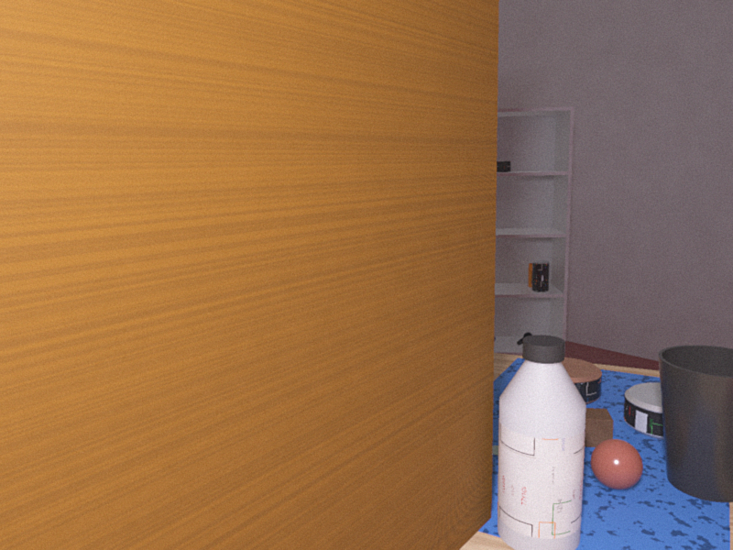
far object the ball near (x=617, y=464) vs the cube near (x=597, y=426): the cube
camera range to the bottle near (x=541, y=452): 431 mm
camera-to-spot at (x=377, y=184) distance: 336 mm
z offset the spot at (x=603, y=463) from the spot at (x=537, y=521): 81 mm
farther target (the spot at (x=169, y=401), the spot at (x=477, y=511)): the spot at (x=477, y=511)
